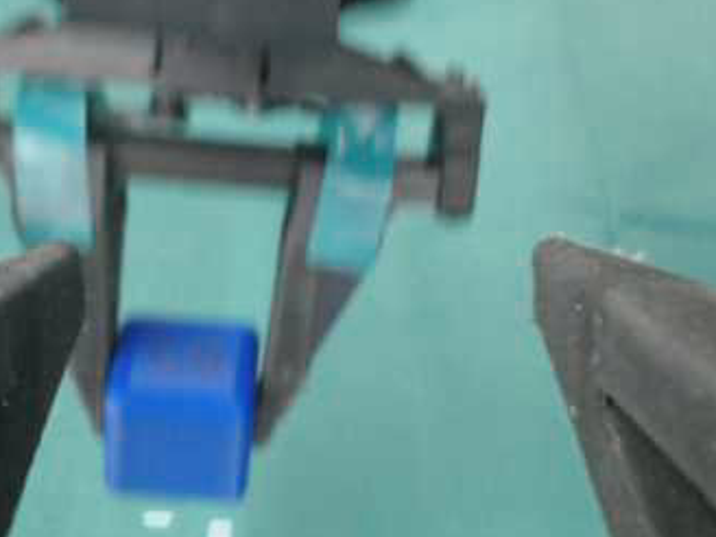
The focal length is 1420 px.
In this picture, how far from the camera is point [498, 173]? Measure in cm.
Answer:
~59.1 centimetres.
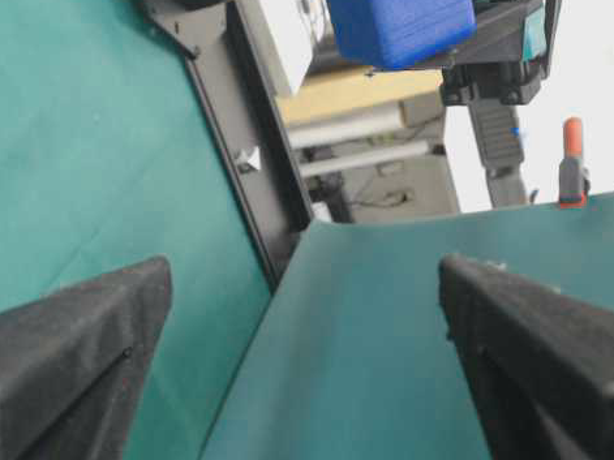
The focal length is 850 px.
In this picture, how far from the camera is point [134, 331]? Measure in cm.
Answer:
~13.5 centimetres.
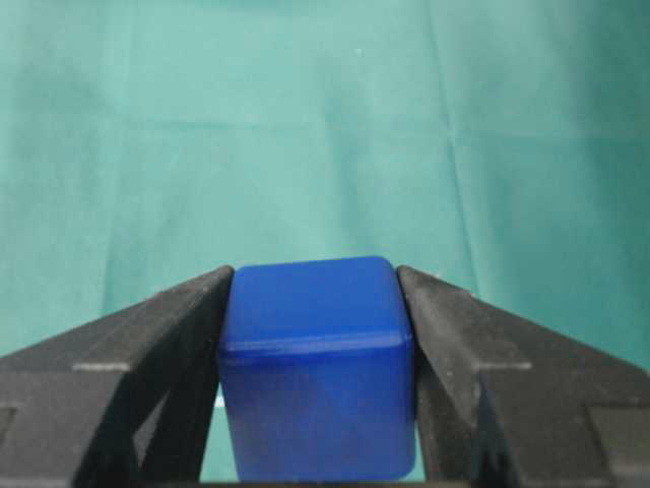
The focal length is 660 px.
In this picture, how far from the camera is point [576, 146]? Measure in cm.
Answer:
~48.9 centimetres.
